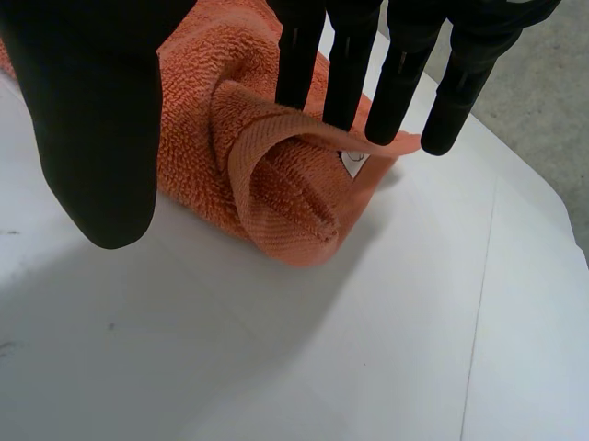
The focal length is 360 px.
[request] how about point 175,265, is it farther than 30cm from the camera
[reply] no
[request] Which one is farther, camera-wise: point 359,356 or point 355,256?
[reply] point 355,256
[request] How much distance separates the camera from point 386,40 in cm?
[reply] 54cm
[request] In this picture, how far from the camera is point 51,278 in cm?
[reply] 10cm
